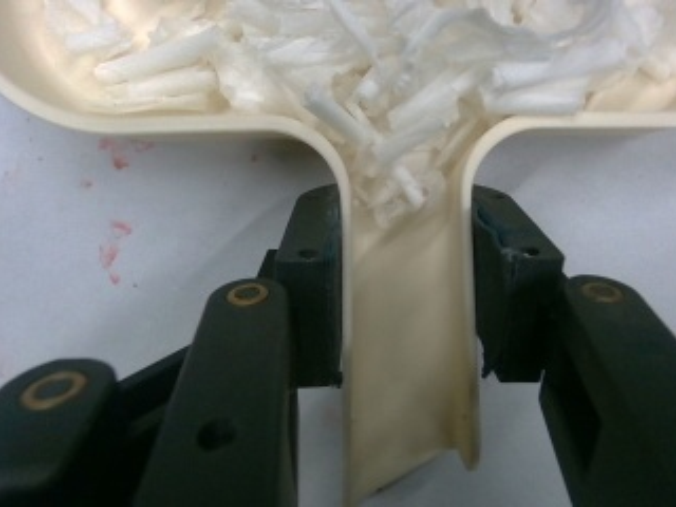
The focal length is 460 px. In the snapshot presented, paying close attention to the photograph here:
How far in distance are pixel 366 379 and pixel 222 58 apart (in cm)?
7.3

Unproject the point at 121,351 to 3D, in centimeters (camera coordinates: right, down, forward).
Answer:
(-5.3, 2.4, 11.8)

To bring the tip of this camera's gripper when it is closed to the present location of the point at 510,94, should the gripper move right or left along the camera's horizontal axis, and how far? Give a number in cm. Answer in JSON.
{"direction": "right", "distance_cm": 2.1}

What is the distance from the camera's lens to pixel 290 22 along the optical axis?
9.6cm

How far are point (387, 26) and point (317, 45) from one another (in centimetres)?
1.5

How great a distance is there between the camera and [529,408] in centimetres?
11.0

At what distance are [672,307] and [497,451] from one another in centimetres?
5.7

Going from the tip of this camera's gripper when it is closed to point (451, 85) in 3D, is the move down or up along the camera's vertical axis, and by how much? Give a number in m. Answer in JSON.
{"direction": "up", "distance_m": 0.030}

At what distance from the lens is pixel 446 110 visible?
3.63 inches

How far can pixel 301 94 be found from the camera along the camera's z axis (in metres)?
0.095

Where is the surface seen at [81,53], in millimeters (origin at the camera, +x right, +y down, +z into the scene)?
(-54, -42, 102)

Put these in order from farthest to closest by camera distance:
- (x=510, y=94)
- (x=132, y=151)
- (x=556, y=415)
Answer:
(x=132, y=151) > (x=510, y=94) > (x=556, y=415)

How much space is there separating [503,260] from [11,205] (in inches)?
4.55

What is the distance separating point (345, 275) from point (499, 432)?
0.201ft

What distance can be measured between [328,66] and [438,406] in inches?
2.93

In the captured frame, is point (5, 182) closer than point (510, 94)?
No

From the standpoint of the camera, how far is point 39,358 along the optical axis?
120 millimetres

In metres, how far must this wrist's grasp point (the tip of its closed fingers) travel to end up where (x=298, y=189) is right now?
0.026

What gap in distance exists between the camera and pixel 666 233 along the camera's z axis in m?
0.106

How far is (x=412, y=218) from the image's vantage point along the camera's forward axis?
97 millimetres

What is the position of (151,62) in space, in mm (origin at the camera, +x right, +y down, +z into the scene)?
(-39, -40, 99)

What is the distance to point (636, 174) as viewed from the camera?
106 millimetres

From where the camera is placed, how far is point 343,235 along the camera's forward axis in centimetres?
8.8

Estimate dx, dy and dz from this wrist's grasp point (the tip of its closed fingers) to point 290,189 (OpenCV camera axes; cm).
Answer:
(-2.5, -1.1, 0.5)

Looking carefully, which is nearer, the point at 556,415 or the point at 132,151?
the point at 556,415

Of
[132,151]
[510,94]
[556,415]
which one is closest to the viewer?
[556,415]

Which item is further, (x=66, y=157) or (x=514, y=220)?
(x=66, y=157)
